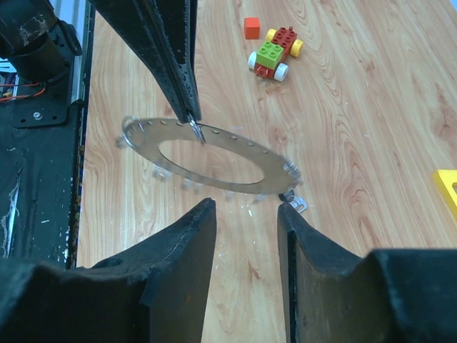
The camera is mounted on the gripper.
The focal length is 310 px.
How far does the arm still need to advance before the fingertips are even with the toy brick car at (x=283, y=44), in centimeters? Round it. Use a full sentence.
The axial distance from the jaws to the toy brick car at (x=283, y=44) is 39 centimeters.
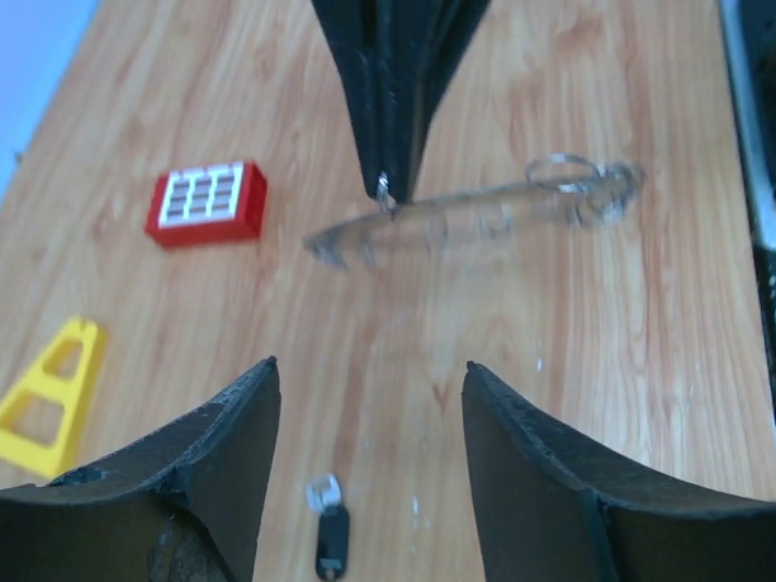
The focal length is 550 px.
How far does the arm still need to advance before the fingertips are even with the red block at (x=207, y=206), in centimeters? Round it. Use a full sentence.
The axial distance from the jaws to the red block at (x=207, y=206) is 28 centimeters.
